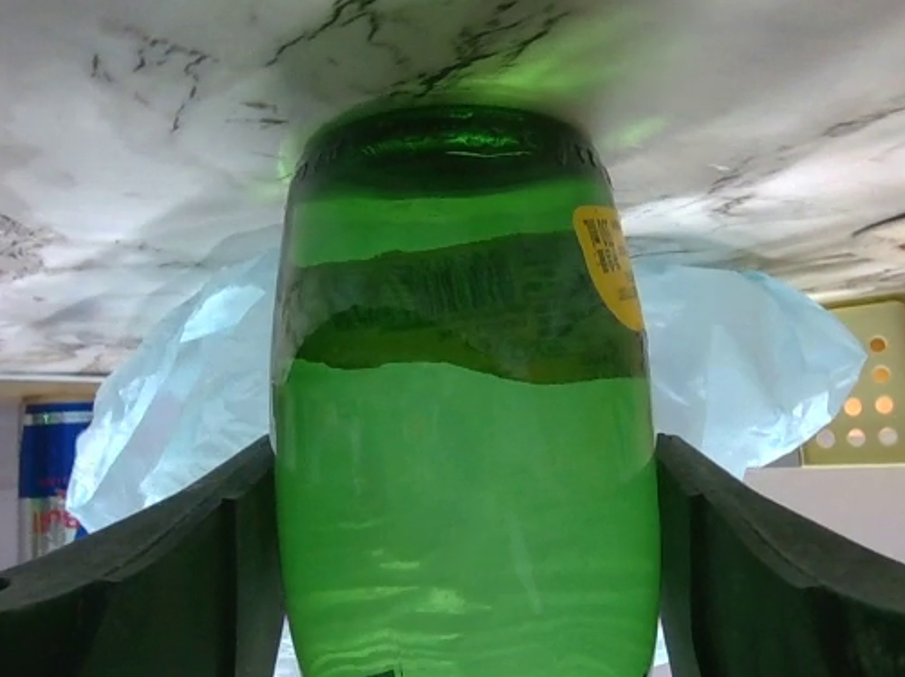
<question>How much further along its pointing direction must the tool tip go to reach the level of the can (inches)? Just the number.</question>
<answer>7.2</answer>
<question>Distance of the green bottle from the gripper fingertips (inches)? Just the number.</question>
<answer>1.9</answer>
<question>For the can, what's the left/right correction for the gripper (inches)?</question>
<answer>11.6 left</answer>
